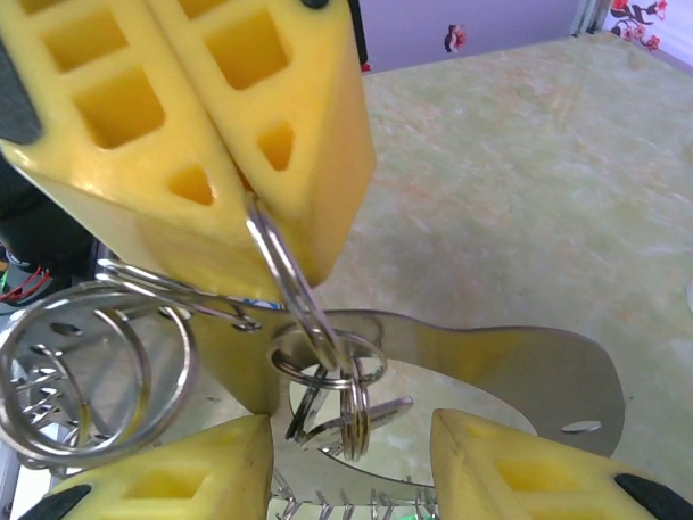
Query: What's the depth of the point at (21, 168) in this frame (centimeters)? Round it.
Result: Approx. 6 cm
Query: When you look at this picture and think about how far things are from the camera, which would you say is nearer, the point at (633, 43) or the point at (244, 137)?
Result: The point at (244, 137)
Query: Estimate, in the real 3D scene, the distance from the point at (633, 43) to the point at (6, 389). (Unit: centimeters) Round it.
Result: Approx. 85 cm
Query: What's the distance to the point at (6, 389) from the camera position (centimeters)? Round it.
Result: Approx. 7 cm
